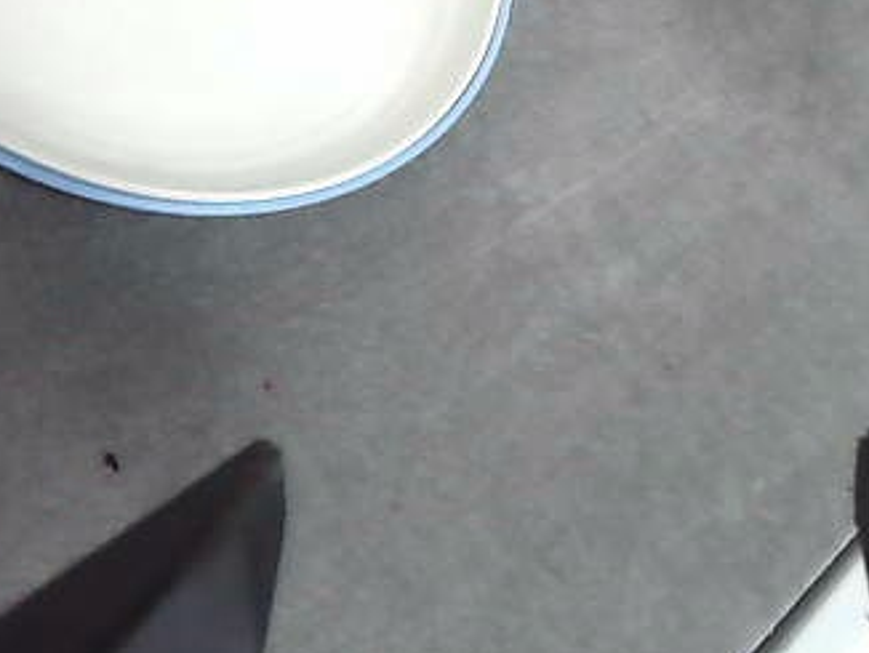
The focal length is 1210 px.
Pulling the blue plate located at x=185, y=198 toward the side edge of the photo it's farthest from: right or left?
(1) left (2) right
2
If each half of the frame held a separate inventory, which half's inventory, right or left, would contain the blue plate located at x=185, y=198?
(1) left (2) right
1
